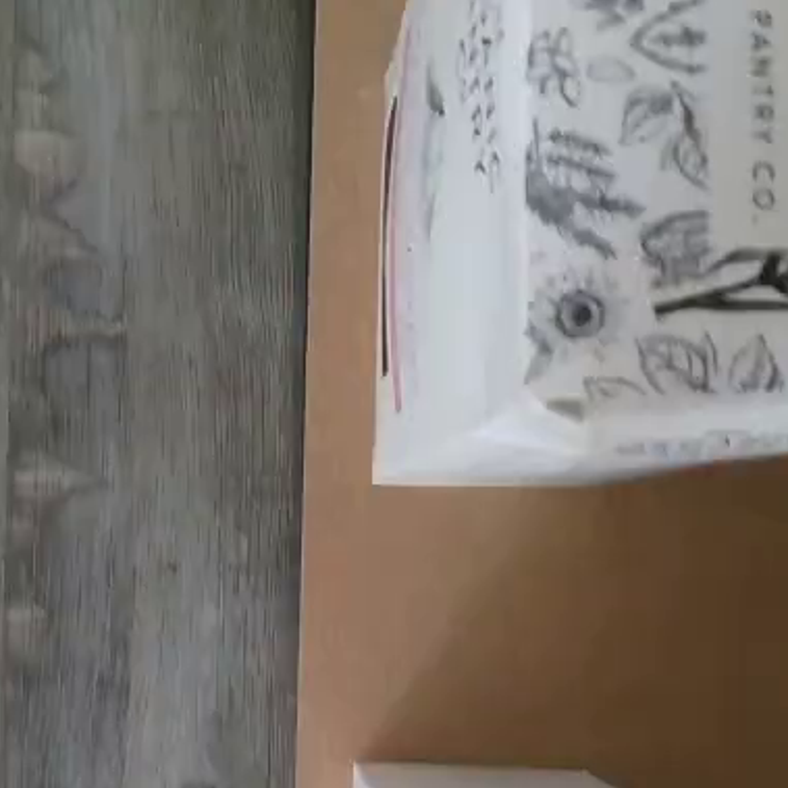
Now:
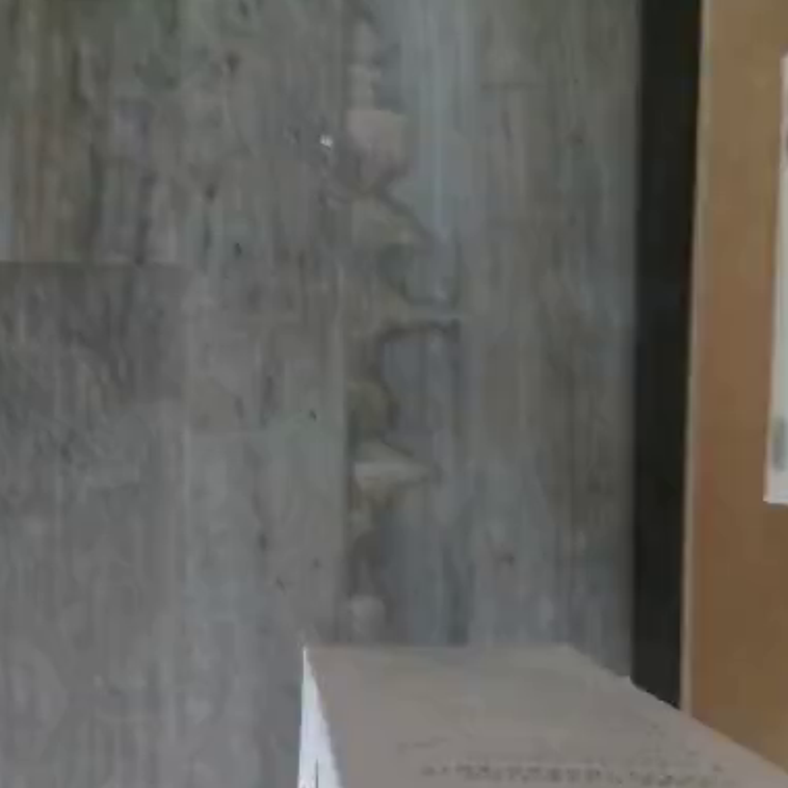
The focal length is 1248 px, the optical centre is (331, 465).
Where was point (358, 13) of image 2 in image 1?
[28, 43]
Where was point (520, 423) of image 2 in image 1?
[184, 434]
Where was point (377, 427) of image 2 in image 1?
[40, 436]
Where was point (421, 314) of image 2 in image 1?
[85, 327]
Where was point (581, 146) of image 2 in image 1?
[242, 174]
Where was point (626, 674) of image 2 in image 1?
[288, 684]
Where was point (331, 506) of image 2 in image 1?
out of view
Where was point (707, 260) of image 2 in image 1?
[318, 258]
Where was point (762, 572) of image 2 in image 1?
[371, 554]
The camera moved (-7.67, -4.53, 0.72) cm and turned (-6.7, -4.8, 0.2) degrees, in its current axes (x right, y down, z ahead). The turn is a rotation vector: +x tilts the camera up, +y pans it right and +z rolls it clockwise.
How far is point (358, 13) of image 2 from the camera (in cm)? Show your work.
In image 1: (28, 43)
Lens distortion: small
With the camera's turn undone = (28, 43) rotated by (6.7, 4.8, -0.2) degrees = (123, -117)
Disparity in x = 123 − 358 = -235 px
Pixels from centre = 123 − 331 = -208 px
Depth = (focal length × move right − pixels from centre × move ahead) ÷ disparity = (1248 × (-7.67) − (-208) × 0.72) ÷ (-235) = (-9572.16 − (-149.76)) ÷ (-235) = -9422.4 ÷ (-235) = 40.1 cm
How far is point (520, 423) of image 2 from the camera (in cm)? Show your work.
In image 1: (184, 434)
Lens distortion: small
With the camera's turn undone = (184, 434) rotated by (6.7, 4.8, -0.2) degrees = (288, 288)
Disparity in x = 288 − 520 = -232 px
Pixels from centre = 288 − 331 = -43 px
Depth = (focal length × move right − pixels from centre × move ahead) ÷ disparity = (1248 × (-7.67) − (-43) × 0.72) ÷ (-232) = (-9572.16 − (-30.96)) ÷ (-232) = -9541.2 ÷ (-232) = 41.1 cm
